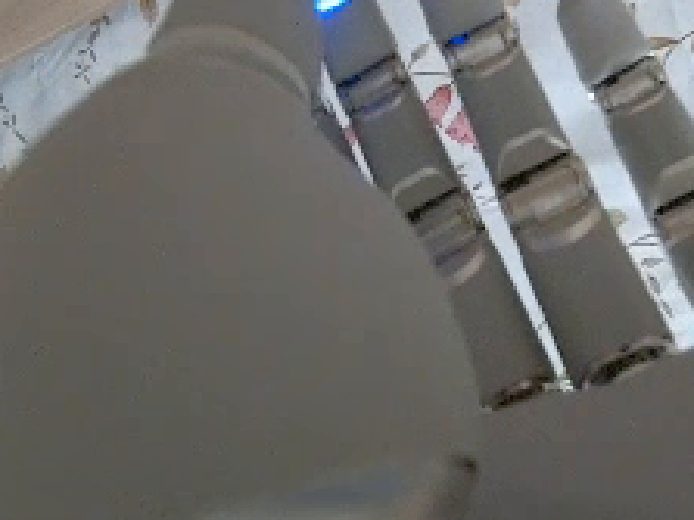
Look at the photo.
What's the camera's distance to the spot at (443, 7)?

roughly 133 mm

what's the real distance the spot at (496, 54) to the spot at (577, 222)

roughly 34 mm

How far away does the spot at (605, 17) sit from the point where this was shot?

roughly 135 mm

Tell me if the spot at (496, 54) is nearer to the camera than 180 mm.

yes

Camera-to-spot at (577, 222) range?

roughly 124 mm

